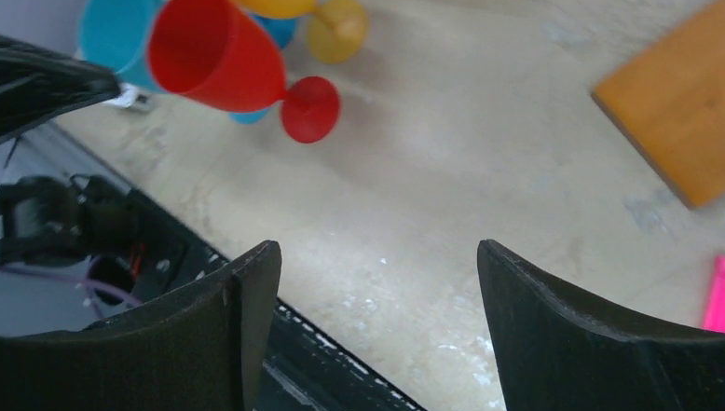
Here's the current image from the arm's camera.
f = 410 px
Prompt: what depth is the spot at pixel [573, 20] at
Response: 34.3 cm

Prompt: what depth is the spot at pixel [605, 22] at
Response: 33.2 cm

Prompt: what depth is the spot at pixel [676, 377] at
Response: 4.9 cm

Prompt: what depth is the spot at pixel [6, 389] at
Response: 4.7 cm

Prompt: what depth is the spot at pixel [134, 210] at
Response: 53.0 cm

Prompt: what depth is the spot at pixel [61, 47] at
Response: 62.7 cm

